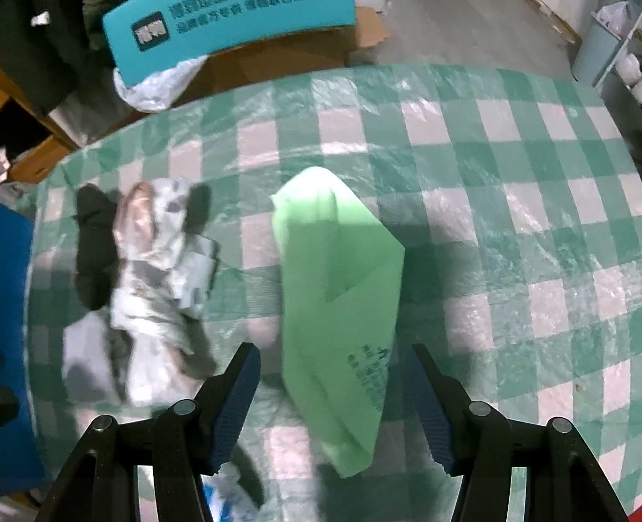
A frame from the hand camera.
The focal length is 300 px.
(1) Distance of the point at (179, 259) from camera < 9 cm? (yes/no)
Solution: no
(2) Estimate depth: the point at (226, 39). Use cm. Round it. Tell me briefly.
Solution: Roughly 30 cm.
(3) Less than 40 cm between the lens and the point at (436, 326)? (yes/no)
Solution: yes
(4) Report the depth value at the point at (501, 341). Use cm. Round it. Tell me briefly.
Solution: 15 cm from the camera.
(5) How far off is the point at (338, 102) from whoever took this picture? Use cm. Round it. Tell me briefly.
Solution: The camera is 19 cm from the point at (338, 102).
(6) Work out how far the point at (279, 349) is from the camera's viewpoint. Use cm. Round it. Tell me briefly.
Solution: Around 17 cm.
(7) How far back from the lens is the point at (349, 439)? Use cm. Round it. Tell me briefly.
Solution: I'd say 14 cm.
